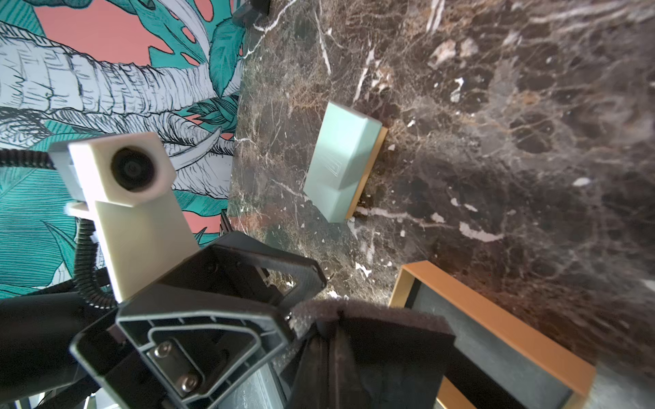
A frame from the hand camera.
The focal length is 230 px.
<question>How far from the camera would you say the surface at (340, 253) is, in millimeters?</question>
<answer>about 220 millimeters</answer>
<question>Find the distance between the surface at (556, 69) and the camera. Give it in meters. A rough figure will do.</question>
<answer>about 0.10 meters</answer>
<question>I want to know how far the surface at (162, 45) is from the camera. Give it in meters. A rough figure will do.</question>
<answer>about 0.48 meters</answer>
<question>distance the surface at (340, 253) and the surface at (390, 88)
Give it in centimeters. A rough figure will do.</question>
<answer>about 14 centimeters</answer>
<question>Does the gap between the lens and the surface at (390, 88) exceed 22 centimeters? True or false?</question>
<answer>false</answer>
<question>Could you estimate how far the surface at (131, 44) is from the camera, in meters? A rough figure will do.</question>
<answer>about 0.45 meters</answer>
